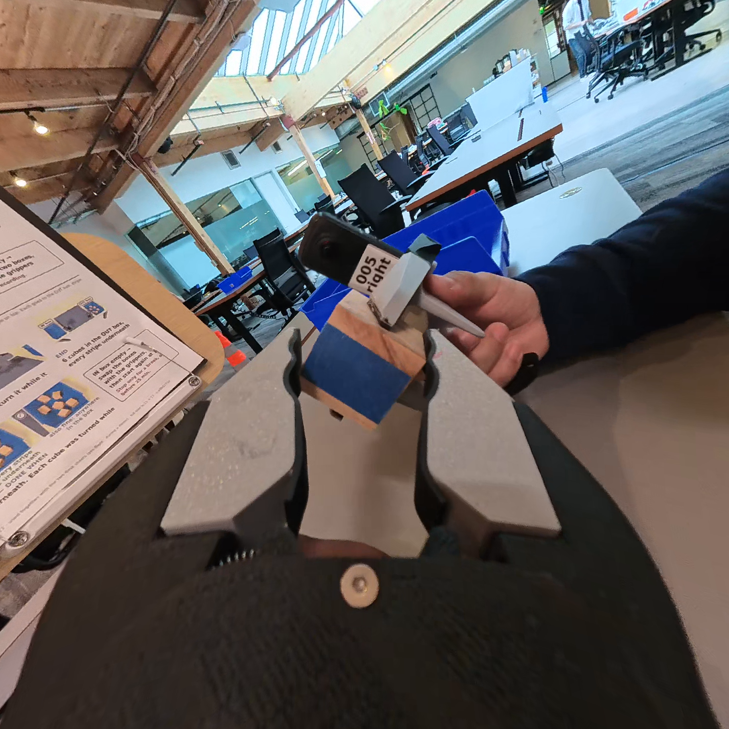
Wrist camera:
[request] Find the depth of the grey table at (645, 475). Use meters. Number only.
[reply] 0.188
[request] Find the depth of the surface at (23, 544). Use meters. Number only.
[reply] 0.267
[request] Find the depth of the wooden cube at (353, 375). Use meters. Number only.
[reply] 0.124
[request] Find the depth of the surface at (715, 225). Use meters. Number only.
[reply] 0.229
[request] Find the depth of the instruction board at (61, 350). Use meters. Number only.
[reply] 0.335
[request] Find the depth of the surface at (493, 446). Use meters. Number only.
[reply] 0.079
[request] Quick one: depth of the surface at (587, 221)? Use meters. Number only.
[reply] 0.471
